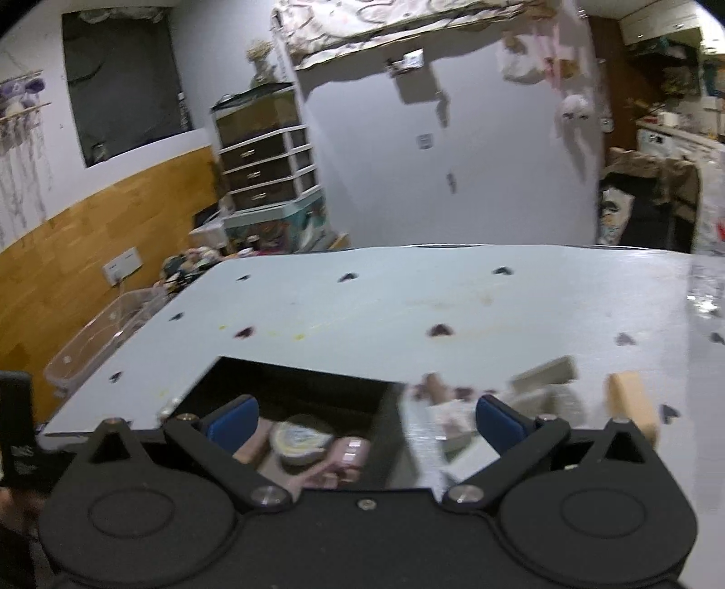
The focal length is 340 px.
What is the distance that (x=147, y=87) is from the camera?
103.4 centimetres

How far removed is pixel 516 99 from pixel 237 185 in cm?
111.5

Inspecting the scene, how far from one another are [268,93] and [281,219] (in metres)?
0.504

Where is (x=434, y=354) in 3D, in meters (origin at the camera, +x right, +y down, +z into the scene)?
(0.072, 0.046, 0.372)

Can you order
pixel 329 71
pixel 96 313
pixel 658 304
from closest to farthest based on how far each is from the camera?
pixel 658 304 < pixel 96 313 < pixel 329 71

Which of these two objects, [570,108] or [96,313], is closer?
[570,108]

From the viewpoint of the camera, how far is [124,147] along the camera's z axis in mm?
995

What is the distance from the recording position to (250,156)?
44.68 inches

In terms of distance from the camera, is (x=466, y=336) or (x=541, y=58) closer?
(x=466, y=336)

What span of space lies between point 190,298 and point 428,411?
574mm

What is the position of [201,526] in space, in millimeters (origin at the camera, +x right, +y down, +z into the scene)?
(-28, 35, 42)

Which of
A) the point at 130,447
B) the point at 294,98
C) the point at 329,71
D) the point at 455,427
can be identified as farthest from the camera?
the point at 294,98

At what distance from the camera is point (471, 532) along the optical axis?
45mm

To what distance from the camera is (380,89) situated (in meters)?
1.057

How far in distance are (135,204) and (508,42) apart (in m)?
1.507

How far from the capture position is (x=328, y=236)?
1407mm

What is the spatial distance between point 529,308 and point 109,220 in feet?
4.407

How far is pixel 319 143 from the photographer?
1259 mm

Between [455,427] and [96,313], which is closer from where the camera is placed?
[455,427]

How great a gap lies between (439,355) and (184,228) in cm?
135.9

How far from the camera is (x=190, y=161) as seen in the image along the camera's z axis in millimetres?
1286

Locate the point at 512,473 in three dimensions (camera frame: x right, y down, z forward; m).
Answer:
(0.030, 0.034, 0.061)

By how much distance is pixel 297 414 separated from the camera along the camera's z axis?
12.20 inches
